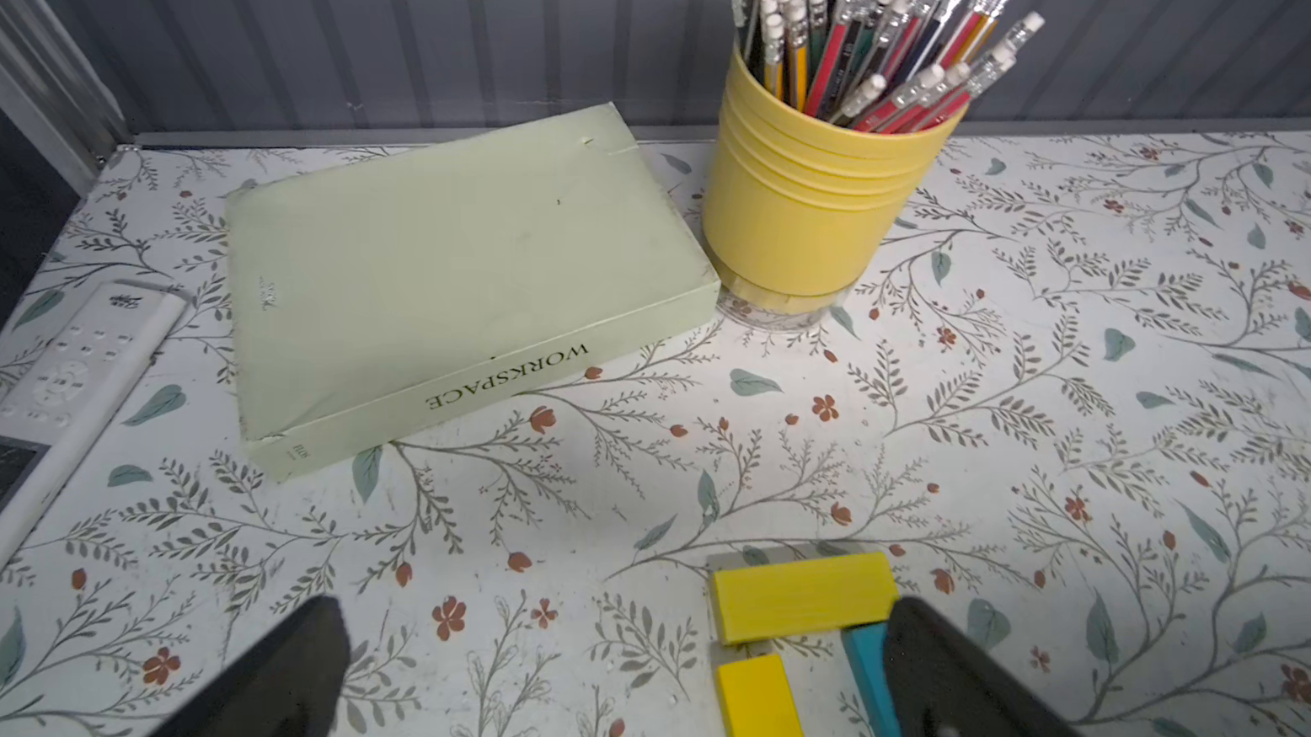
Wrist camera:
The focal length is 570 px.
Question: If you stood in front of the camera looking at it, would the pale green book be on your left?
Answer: no

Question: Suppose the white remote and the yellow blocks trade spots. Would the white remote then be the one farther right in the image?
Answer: yes

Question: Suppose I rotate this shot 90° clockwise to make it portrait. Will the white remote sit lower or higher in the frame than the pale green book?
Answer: higher

